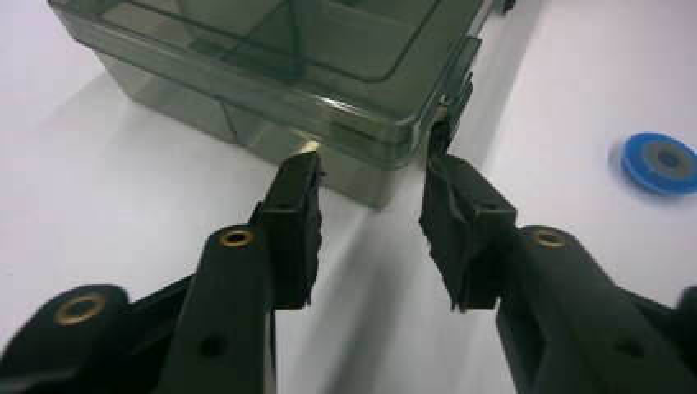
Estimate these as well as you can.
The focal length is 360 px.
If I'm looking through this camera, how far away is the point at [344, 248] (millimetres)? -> roughly 125 millimeters
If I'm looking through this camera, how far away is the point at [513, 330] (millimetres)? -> roughly 66 millimeters
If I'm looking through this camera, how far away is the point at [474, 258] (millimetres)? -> roughly 74 millimeters
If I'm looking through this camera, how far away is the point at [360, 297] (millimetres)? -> roughly 116 millimeters
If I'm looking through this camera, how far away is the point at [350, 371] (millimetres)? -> roughly 105 millimeters
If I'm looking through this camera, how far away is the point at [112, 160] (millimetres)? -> roughly 143 millimeters
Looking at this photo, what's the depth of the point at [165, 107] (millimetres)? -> roughly 147 millimeters
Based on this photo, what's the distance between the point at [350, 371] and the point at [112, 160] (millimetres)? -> roughly 122 millimeters
